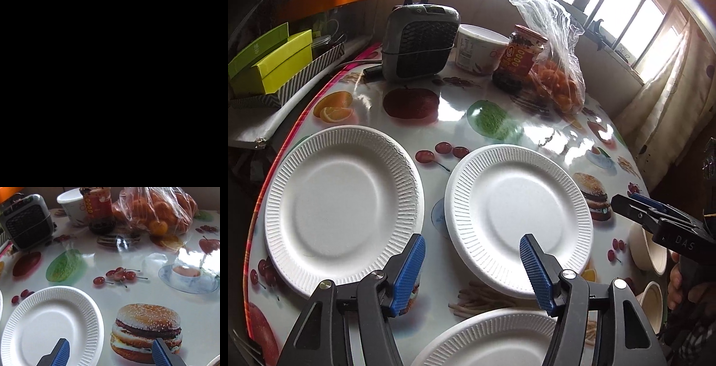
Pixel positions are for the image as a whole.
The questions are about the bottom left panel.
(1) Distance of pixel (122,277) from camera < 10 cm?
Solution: No
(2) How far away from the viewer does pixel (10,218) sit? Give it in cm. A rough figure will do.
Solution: 26 cm
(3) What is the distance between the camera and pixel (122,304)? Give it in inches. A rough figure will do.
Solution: 8 in
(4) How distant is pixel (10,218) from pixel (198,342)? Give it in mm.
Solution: 421 mm
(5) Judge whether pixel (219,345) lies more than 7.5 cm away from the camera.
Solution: Yes
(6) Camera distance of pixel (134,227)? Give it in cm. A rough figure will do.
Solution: 31 cm
